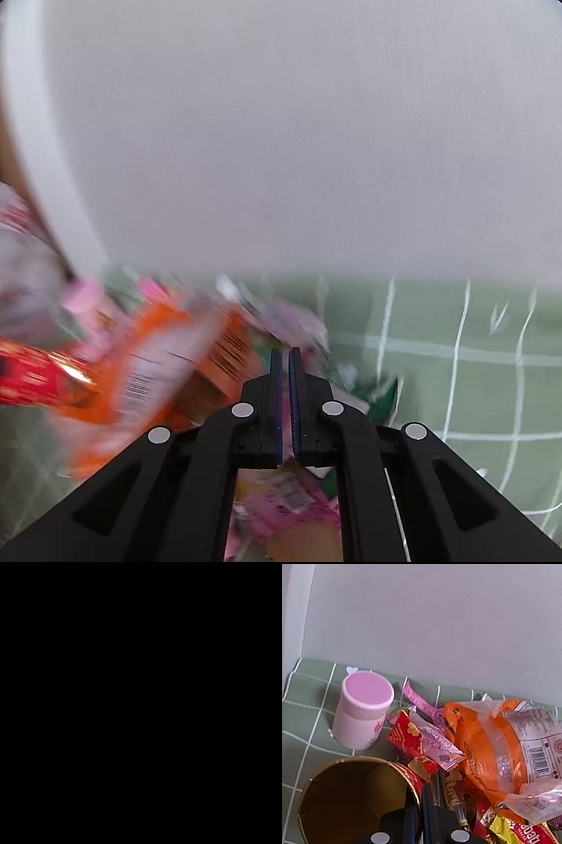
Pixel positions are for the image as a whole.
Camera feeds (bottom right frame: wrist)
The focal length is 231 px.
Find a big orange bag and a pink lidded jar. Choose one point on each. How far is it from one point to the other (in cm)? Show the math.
Big orange bag: pixel (508, 756), depth ≈ 19.3 cm
Pink lidded jar: pixel (362, 712), depth ≈ 19.6 cm
Offset in the image plane ≈ 13.4 cm
Depth offset = 19.6 - 19.3 = 0.3 cm
Total distance = √(offset in the image plane² + depth offset²) = √(13.4² + 0.3²) = 13.4 cm
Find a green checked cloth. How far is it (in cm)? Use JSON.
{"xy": [305, 738], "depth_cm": 21.7}
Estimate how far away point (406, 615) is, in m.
0.232
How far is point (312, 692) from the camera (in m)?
0.250
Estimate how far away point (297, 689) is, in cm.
24.4
